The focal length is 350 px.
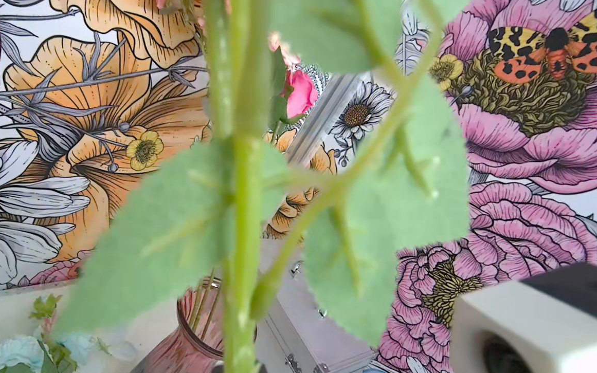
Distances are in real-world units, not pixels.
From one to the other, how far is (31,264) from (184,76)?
1.181 feet

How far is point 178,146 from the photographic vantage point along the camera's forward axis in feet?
1.769

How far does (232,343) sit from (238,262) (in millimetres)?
18

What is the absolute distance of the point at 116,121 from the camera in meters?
0.435

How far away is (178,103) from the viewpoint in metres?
0.489

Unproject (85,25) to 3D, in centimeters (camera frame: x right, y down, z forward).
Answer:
(-23.1, -16.4, 34.3)

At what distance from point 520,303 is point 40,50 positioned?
43.0cm

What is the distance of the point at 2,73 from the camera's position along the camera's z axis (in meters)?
0.311

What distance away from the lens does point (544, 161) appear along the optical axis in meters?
0.557

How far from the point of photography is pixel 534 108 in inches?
22.25

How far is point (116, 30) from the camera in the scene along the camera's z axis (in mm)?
369

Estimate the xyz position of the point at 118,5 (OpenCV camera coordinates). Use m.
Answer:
(-0.200, -0.188, 0.357)

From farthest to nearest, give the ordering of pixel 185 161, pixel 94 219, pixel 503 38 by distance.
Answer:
pixel 503 38, pixel 94 219, pixel 185 161

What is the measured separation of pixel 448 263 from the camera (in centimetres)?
62.0

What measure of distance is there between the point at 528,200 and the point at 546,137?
0.086 metres

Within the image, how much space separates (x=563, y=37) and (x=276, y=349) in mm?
587

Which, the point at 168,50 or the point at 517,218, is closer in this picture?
the point at 168,50

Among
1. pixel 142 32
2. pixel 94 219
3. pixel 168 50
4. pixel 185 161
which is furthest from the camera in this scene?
pixel 94 219

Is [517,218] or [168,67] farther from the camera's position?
[517,218]

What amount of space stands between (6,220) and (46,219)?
0.160 feet

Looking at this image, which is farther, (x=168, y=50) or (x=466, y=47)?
(x=466, y=47)

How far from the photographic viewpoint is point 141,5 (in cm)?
37.5

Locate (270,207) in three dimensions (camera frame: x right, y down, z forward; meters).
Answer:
(-0.007, 0.004, 0.073)
